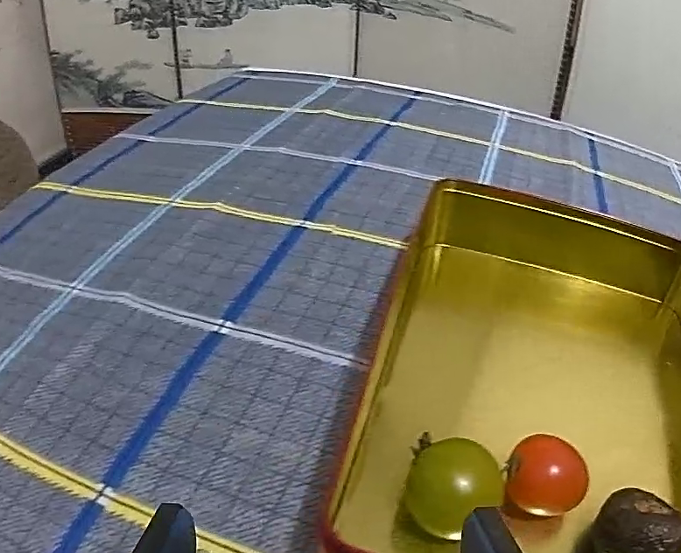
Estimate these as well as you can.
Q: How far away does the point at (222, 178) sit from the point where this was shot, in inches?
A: 16.1 in
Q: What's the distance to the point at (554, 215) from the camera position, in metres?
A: 0.303 m
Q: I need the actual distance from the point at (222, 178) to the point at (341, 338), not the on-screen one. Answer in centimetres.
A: 19.9 cm
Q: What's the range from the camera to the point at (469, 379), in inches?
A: 9.7 in
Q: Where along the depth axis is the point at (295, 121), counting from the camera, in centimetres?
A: 51.8 cm
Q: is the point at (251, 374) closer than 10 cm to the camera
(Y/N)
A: N
